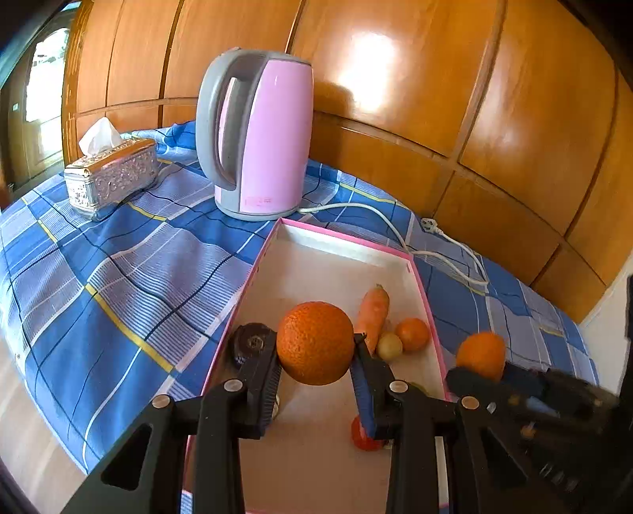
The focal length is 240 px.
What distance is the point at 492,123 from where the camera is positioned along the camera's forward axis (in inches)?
12.17

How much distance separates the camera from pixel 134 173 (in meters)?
0.311

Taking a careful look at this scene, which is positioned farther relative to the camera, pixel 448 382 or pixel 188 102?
pixel 188 102

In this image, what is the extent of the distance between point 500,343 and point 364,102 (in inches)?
18.16

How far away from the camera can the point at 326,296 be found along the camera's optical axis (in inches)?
10.18

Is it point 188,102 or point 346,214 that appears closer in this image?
point 346,214

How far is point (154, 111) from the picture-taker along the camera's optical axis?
471 millimetres

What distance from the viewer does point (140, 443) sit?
4.6cm

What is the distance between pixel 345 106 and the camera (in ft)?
1.283

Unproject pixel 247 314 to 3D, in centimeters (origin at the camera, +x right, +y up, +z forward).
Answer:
(-5.8, -3.4, 20.4)

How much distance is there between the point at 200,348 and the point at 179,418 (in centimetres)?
12.8

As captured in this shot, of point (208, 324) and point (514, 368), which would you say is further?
point (208, 324)

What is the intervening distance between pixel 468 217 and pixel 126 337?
0.604m

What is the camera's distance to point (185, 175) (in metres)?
0.407

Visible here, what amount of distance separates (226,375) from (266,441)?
5.5cm

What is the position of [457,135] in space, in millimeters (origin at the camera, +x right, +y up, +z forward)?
(279, 274, 358)

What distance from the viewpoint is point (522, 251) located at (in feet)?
1.412
